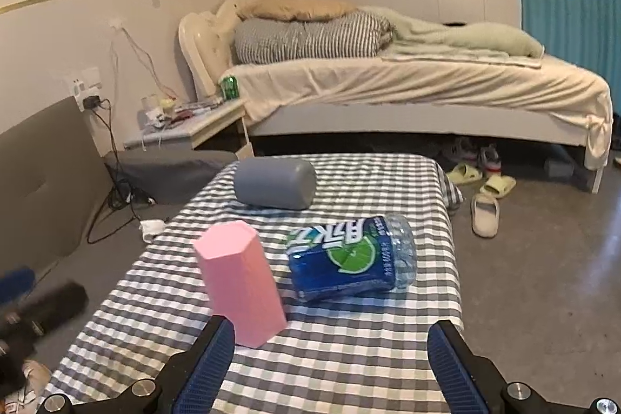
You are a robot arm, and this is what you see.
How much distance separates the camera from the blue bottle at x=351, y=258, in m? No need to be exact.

Approximately 0.28 m.

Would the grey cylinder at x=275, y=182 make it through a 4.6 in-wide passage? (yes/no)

Yes

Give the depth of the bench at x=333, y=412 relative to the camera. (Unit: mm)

Around 218 mm.

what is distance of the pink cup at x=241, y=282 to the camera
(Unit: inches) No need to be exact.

Its depth is about 10 in.

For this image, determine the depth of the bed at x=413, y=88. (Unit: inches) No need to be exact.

The camera is 53 in from the bed at x=413, y=88.

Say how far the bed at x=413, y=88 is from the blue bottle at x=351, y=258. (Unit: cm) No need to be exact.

About 131 cm, straight-line.

